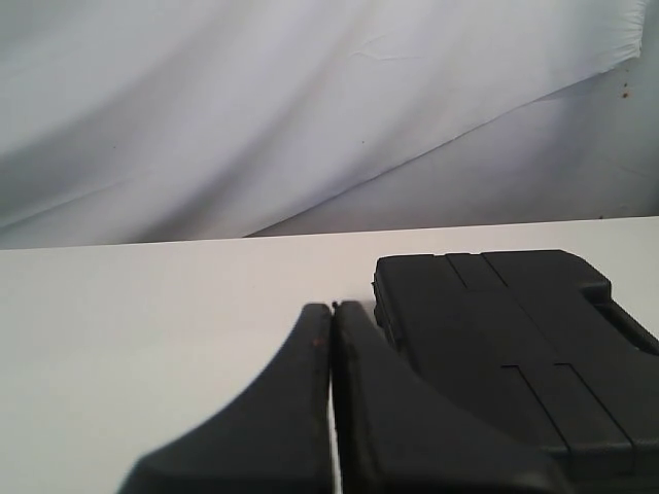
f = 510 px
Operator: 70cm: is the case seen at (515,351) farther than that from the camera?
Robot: Nope.
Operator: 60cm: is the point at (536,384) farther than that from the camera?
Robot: Nope.
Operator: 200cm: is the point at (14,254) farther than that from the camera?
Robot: Nope.
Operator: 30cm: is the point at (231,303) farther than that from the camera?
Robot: Yep.
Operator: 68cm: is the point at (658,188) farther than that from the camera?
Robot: Yep.
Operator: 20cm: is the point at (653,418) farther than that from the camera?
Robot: Yep.
